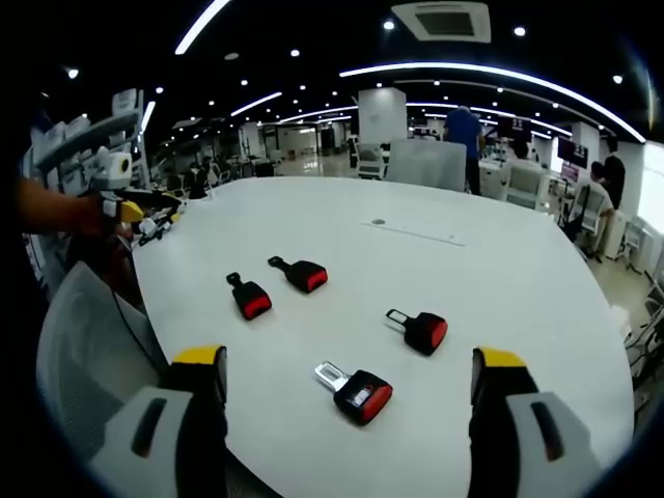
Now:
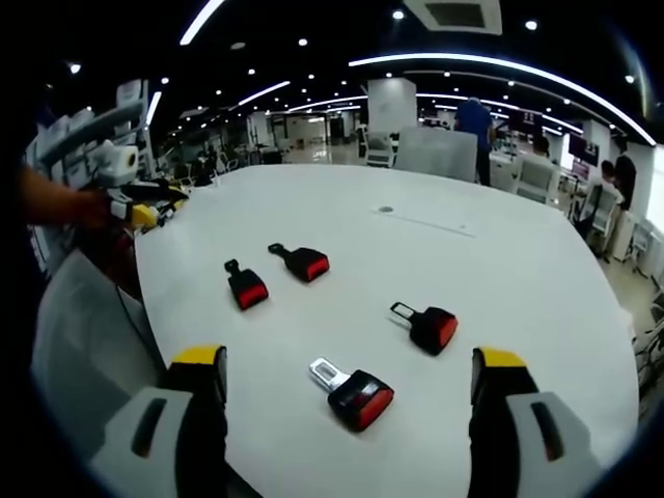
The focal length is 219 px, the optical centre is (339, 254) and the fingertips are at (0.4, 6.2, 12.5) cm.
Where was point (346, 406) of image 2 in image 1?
[351, 402]
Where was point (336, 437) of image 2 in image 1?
[340, 431]
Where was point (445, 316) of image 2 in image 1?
[436, 320]
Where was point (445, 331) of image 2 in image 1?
[436, 334]
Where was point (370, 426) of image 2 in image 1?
[373, 420]
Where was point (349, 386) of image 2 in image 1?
[352, 385]
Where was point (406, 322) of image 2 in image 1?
[400, 326]
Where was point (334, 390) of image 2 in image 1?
[339, 389]
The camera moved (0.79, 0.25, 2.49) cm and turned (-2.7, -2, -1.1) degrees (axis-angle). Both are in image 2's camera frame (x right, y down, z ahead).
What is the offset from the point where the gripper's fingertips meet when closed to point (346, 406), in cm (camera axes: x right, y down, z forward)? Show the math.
Match in image 1: (351, 402)
Lens distortion: large, but it mostly cancels out here
Without the rotation = (351, 402) rotated by (2.7, 2, 1.1) degrees = (356, 388)
Parallax in y = 388 - 406 = -18 px
Pixels from centre = 388 - 254 = 134 px
Depth = (focal length * move down - pixels from centre * move ahead) / parallax = (219 * 0.25 - 134 * 2.49) / (-18) = (54.75 - 333.66) / (-18) = -278.91 / (-18) = 15.5 cm
Right of the camera ~ 0.6 cm
Down from the camera ~ 12.9 cm
From the fingertips = (right, down, depth) - fingertips = (0.6, 12.9, 15.5) - (0.4, 6.2, 12.5) = (0.2, 6.7, 3.0) cm
Would the fingertips close on that exact spot? no
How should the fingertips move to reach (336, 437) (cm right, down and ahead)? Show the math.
Match in image 1: (340, 431)
Lens distortion: too large to triangulate
Depth ~ 14.8 cm
Right of the camera ~ -0.3 cm
Down from the camera ~ 16.6 cm
From the fingertips = (right, down, depth) - fingertips = (-0.3, 16.6, 14.8) - (0.4, 6.2, 12.5) = (-0.7, 10.4, 2.3) cm
Would the fingertips close on that exact spot? no
